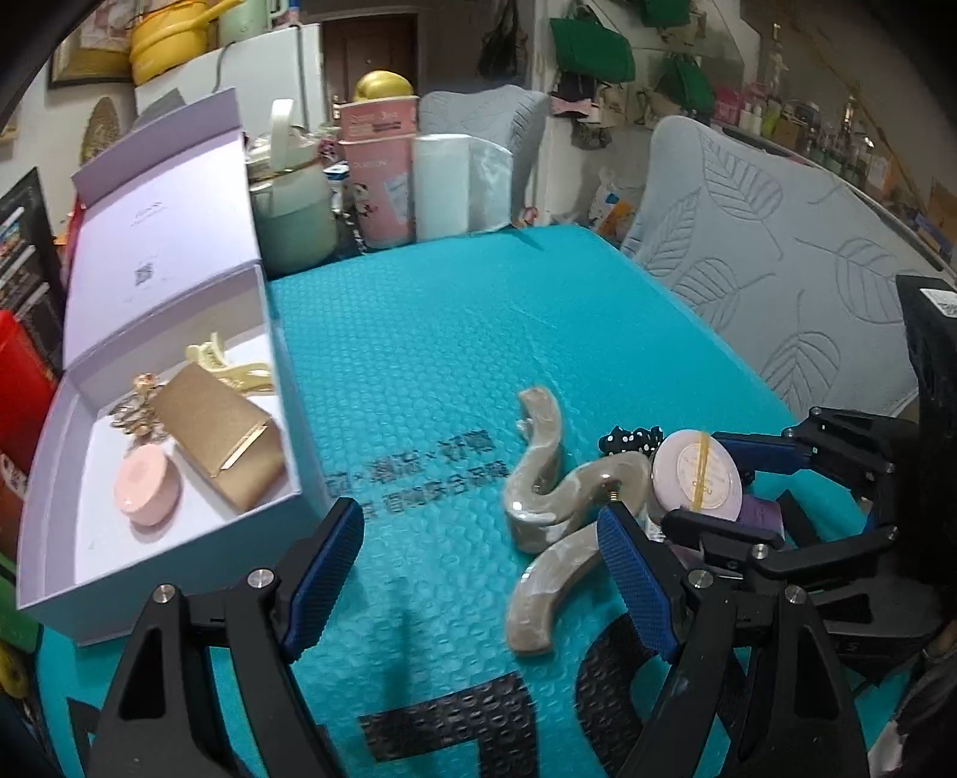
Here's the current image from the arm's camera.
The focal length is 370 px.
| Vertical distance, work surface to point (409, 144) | 10.9 centimetres. |
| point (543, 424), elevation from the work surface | 3.2 centimetres. |
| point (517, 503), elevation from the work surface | 3.4 centimetres. |
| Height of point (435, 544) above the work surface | 0.0 centimetres. |
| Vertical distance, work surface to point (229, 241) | 7.6 centimetres. |
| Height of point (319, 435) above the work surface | 0.0 centimetres. |
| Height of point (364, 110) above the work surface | 15.3 centimetres. |
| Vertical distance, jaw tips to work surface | 4.2 centimetres. |
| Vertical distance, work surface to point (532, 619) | 3.1 centimetres. |
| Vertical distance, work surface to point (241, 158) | 13.5 centimetres. |
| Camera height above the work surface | 16.4 centimetres. |
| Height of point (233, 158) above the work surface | 13.8 centimetres. |
